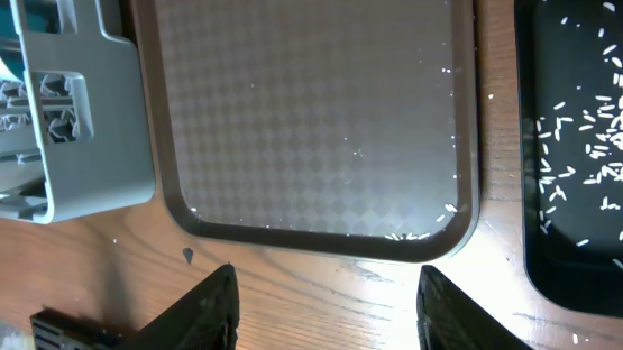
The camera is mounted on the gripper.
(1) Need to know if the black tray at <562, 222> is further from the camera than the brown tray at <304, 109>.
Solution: No
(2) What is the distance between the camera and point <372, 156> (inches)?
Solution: Its depth is about 10.6 inches.
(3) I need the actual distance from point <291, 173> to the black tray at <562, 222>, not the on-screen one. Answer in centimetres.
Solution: 19.5 centimetres
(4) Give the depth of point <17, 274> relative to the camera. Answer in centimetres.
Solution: Close to 62.4 centimetres.
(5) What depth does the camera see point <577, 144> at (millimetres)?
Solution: It's about 204 millimetres away.
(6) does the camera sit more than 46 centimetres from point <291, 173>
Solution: No
